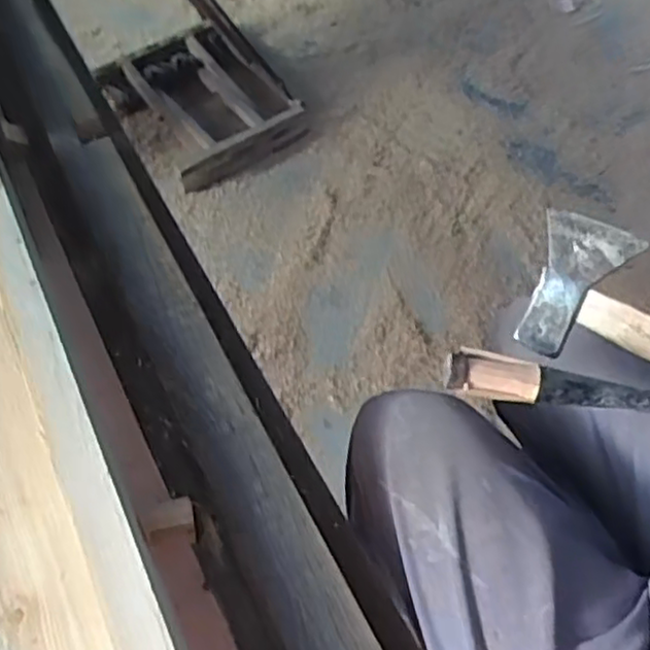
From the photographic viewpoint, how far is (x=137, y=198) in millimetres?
669

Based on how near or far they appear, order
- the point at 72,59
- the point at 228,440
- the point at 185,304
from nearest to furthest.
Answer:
the point at 228,440 < the point at 185,304 < the point at 72,59

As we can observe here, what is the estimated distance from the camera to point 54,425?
504mm

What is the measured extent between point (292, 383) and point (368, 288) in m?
0.23

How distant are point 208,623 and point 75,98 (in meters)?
0.53

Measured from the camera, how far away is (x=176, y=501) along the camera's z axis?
52.0 centimetres

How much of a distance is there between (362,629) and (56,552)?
22.3 centimetres

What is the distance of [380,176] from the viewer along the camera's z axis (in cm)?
147.1

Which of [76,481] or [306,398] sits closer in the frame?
[76,481]

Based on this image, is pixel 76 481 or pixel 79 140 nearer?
pixel 76 481

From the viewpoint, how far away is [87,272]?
0.64m

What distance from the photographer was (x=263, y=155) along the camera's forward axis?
1.50 meters

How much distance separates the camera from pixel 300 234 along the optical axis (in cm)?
140.0

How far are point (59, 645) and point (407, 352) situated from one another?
0.82 m

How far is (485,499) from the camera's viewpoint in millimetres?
491

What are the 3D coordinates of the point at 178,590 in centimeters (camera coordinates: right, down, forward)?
(-9.9, 17.9, 50.1)

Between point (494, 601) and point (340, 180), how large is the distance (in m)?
1.16

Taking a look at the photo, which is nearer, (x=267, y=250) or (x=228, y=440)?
(x=228, y=440)

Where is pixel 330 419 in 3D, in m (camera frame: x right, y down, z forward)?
(0.008, 0.150, 1.168)

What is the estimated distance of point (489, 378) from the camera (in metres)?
0.52

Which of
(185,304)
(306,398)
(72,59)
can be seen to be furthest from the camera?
(306,398)

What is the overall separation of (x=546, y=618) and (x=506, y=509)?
8.1 cm

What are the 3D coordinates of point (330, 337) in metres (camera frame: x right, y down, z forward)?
(0.009, 0.021, 1.264)
